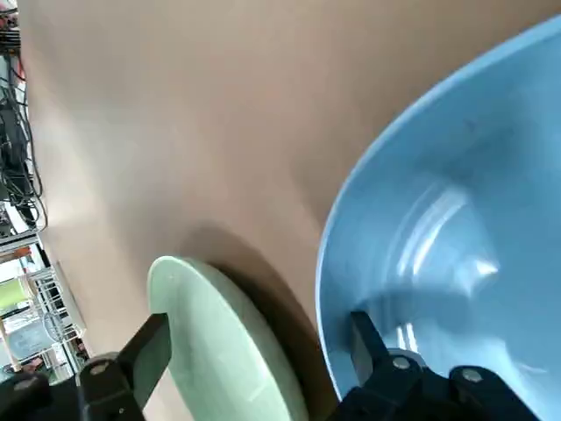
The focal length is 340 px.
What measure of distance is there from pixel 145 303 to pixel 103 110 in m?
0.23

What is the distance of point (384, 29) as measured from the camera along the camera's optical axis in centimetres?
11.8

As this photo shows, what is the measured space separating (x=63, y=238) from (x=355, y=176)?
854 mm

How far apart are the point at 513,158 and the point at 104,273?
58.0 centimetres

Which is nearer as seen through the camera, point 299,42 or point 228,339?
point 299,42

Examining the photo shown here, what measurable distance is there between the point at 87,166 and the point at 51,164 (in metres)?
0.26

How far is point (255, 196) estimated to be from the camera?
0.20 m

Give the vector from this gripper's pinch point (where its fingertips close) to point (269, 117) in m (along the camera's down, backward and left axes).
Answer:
(-0.103, -0.016, -0.002)

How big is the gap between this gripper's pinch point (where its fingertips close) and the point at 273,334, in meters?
0.06

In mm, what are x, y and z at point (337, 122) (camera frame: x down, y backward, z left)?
(-38, -143, -23)

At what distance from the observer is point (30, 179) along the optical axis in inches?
32.91

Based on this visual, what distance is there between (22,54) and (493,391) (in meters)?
0.73

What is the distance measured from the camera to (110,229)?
446mm

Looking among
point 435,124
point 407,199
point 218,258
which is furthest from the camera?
point 218,258

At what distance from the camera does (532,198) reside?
101mm

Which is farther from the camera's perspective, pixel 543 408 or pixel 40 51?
pixel 40 51

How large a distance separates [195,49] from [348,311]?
17.2cm

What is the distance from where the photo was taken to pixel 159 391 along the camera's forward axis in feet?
1.64

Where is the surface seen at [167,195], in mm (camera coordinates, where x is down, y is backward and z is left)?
(-14, -286, 96)

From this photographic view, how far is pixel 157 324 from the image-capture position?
138mm

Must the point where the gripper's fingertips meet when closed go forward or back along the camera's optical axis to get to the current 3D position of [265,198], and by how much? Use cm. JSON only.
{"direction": "forward", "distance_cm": 3.6}

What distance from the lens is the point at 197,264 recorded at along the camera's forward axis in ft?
0.78

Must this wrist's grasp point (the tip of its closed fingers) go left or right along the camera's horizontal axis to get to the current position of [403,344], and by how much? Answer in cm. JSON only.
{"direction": "right", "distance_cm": 5.9}

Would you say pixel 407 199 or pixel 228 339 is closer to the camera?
pixel 407 199

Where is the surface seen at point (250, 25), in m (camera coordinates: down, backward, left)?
(-0.091, -0.164, 0.015)

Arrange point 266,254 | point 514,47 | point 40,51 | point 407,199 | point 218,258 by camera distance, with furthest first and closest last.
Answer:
1. point 40,51
2. point 218,258
3. point 266,254
4. point 407,199
5. point 514,47

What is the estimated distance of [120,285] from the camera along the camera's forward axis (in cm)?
48.9
